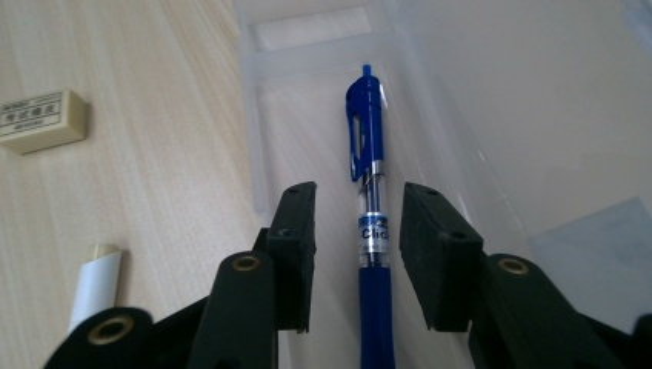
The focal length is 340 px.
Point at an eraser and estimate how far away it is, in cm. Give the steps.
Pixel: (40, 119)
Opposite edges: (37, 95), (49, 148)
Size in the image = sqrt((49 - 37)^2 + (148 - 95)^2) = 54 px
Physical size ≈ 2.5 cm
Distance from the camera = focal length * physical size / size in the image = 340 * 2.5 / 54 = 15.7 cm
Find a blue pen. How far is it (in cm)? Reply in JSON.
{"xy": [369, 131], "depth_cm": 14.3}
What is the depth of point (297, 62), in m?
0.173
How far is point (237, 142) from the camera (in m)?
0.157
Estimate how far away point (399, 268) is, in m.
0.132
